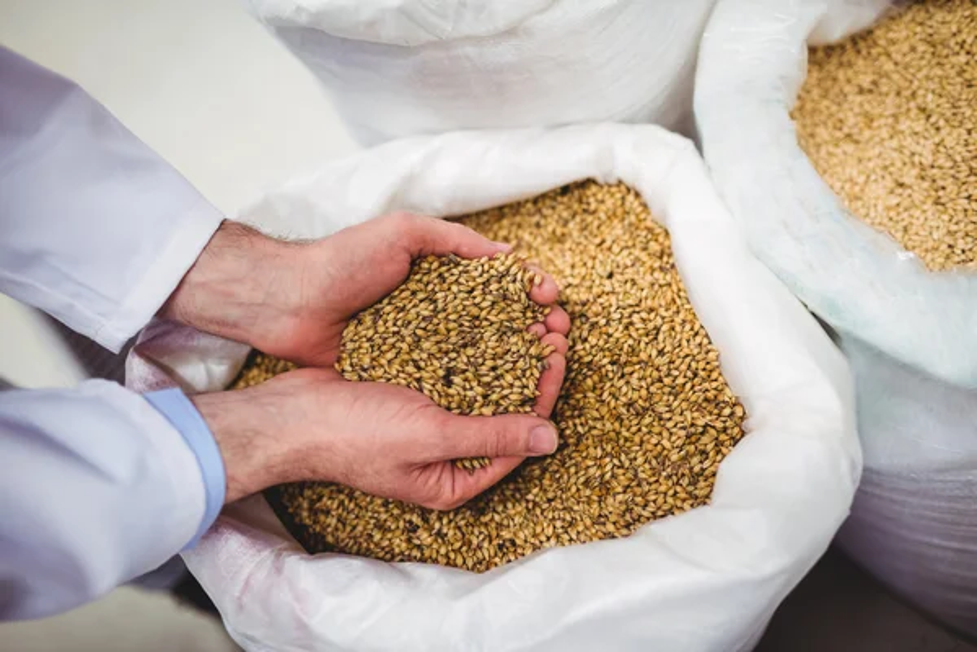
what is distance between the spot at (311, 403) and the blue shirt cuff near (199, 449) approx. 7.8 cm
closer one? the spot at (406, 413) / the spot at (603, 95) the spot at (406, 413)
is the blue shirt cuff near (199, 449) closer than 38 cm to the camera no
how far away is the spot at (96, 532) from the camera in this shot approx. 61.5 cm
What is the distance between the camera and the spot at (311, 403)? approx. 69.9 cm
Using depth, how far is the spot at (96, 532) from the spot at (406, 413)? approx. 18.5 cm
